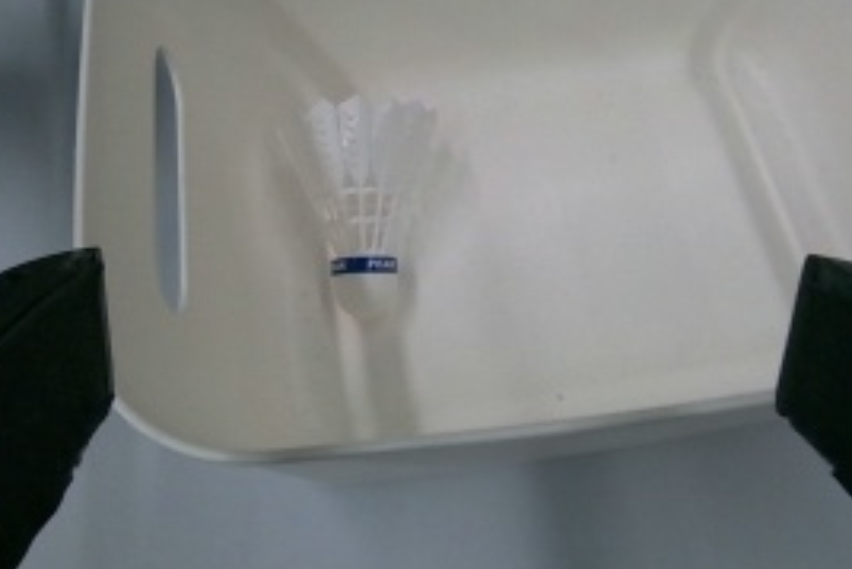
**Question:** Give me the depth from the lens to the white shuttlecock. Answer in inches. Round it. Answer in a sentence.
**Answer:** The camera sees the white shuttlecock at a depth of 11 in.

